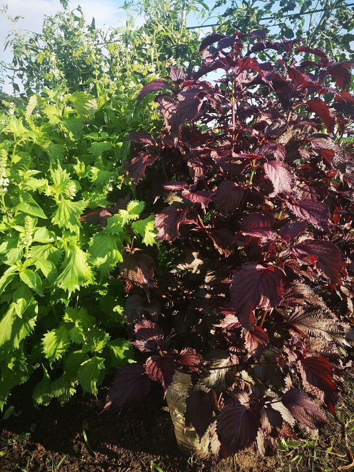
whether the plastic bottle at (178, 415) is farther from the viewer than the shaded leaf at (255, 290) Yep.
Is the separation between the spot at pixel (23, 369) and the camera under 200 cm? Yep.
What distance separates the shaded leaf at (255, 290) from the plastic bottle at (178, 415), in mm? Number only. 425
